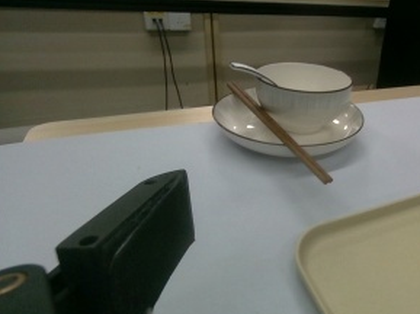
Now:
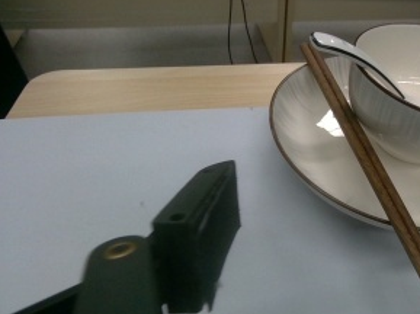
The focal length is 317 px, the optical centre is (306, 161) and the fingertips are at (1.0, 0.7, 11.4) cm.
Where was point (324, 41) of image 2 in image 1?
[237, 65]
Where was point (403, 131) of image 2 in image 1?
[286, 105]
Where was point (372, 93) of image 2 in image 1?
[267, 90]
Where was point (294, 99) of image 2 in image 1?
[227, 112]
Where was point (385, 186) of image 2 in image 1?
[285, 136]
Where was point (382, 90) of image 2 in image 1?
[270, 85]
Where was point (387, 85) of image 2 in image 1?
[272, 82]
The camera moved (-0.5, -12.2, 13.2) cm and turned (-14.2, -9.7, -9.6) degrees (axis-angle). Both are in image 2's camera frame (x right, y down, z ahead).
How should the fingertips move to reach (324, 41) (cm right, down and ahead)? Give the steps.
Same point in image 1: (237, 65)
Lens distortion: small
Without the rotation = (237, 65) rotated by (14.2, 9.7, 9.6) degrees = (312, -34)
Parallax in y = -34 - 41 = -75 px
Pixels from centre = -34 - 161 = -195 px
Depth = (focal length * move down - pixels from centre * move ahead) / parallax = (317 * (-12.2) - (-195) * 13.2) / (-75) = (-3867.4 - (-2574)) / (-75) = -1293.4 / (-75) = 17.2 cm
Right of the camera = (x - centre x) * depth / focal length = (324 - 306) * 17.2 / 317 = 1.0 cm
Down from the camera = (y - centre y) * depth / focal length = (41 - 161) * 17.2 / 317 = -6.5 cm
Offset = (right, down, depth) - fingertips = (1.0, -6.5, 17.2) - (1.0, 0.7, 11.4) = (0.0, -7.2, 5.8) cm
Between the fingers? no
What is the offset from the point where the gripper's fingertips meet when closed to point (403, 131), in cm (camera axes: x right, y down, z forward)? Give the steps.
Same point in image 1: (286, 105)
Lens distortion: small
Without the rotation = (286, 105) rotated by (14.2, 9.7, 9.6) degrees = (358, 20)
Parallax in y = 20 - 131 = -111 px
Pixels from centre = 20 - 161 = -141 px
Depth = (focal length * move down - pixels from centre * move ahead) / parallax = (317 * (-12.2) - (-141) * 13.2) / (-111) = (-3867.4 - (-1861.2)) / (-111) = -2006.2 / (-111) = 18.1 cm
Right of the camera = (x - centre x) * depth / focal length = (403 - 306) * 18.1 / 317 = 5.5 cm
Down from the camera = (y - centre y) * depth / focal length = (131 - 161) * 18.1 / 317 = -1.7 cm
Offset = (right, down, depth) - fingertips = (5.5, -1.7, 18.1) - (1.0, 0.7, 11.4) = (4.5, -2.4, 6.7) cm
Between the fingers? no
